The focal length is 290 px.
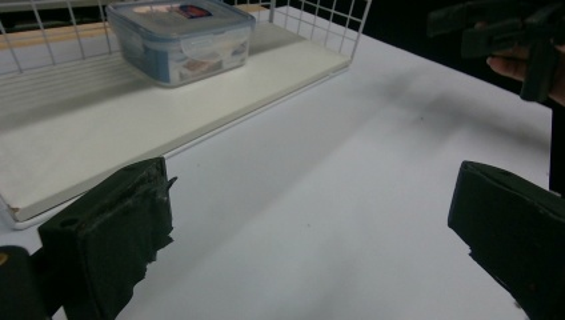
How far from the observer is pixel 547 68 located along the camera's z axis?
11.07 inches

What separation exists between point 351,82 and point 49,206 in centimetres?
33.8

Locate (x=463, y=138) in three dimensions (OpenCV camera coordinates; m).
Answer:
(0.200, -0.025, 0.319)

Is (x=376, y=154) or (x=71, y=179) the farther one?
(x=376, y=154)

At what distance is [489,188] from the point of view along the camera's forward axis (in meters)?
0.08

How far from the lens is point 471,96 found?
411 millimetres

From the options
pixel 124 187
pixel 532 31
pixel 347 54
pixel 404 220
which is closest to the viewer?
pixel 124 187

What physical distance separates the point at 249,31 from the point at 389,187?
20.9 cm

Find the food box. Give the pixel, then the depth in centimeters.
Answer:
[180, 40], 24.3 centimeters

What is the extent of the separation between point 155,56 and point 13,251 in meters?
0.23

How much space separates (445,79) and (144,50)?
16.60 inches

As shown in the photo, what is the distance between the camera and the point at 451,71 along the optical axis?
1.567 feet

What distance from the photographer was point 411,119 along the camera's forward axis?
13.05 inches

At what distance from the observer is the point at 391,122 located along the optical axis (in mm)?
319

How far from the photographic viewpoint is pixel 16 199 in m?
0.16

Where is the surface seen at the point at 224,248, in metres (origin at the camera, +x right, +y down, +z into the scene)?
(-0.035, 0.053, 0.174)

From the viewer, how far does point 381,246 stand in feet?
0.64

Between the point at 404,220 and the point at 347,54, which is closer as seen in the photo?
the point at 404,220
